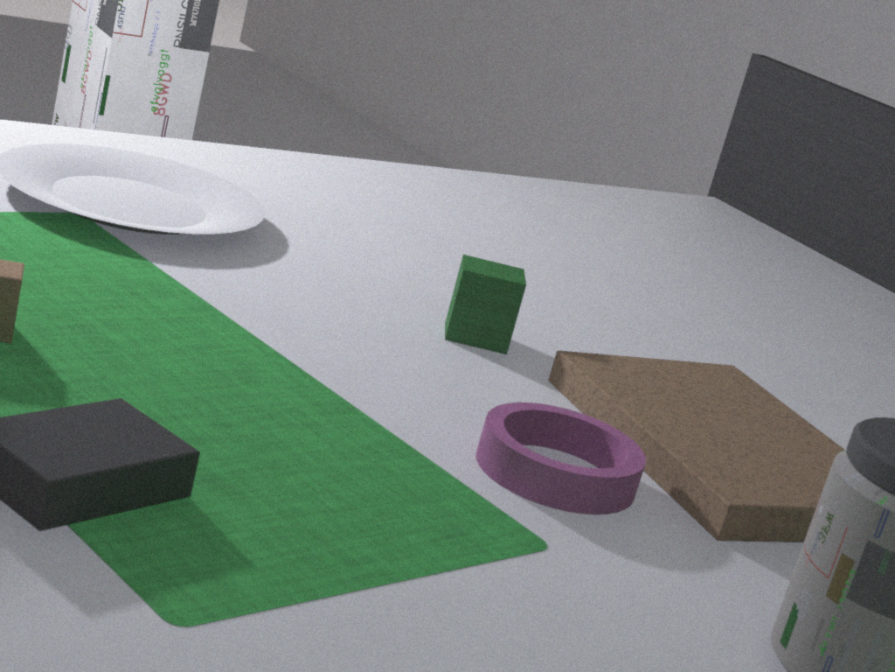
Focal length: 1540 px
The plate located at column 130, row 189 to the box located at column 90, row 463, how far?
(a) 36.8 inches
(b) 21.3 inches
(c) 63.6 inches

(b) 21.3 inches

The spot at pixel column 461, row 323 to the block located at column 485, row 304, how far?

0.9 inches.

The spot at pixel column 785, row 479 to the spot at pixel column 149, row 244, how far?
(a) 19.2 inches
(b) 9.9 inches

(a) 19.2 inches

